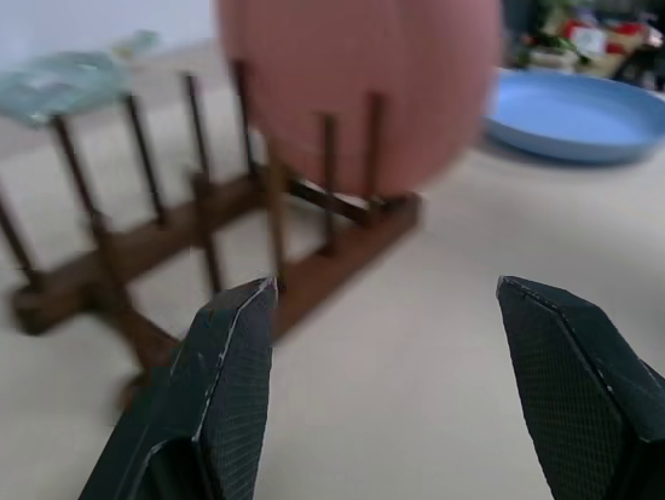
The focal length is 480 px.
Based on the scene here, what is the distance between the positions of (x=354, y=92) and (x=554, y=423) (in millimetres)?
216

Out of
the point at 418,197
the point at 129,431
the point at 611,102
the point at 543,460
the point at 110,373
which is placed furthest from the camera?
the point at 611,102

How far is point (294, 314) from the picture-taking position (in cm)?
23.8

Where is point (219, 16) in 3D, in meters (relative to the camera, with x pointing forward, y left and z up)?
(0.305, 0.072, 0.149)

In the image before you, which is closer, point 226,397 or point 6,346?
point 226,397

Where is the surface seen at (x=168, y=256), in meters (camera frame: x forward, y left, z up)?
(0.287, 0.097, -0.004)

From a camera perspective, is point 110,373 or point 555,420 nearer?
point 555,420

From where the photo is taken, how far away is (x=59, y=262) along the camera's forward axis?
285 millimetres

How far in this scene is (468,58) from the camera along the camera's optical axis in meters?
0.219

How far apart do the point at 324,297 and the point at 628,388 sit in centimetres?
20.1

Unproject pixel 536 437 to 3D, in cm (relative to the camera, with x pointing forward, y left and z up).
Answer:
(8.6, -3.7, -3.4)

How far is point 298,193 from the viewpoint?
348 mm

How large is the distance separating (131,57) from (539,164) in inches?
19.52

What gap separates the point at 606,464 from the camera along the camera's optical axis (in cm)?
6.2

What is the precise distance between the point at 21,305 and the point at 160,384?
214 mm

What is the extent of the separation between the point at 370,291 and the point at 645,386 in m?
0.207

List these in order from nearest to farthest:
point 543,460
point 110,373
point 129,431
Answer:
point 129,431 → point 543,460 → point 110,373

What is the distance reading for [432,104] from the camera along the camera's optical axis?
235 mm

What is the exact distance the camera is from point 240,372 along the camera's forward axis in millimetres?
75

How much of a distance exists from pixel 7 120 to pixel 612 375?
1.931 ft

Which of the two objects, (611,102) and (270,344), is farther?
(611,102)

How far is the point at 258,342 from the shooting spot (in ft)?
0.289

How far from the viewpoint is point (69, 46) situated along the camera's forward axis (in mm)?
590
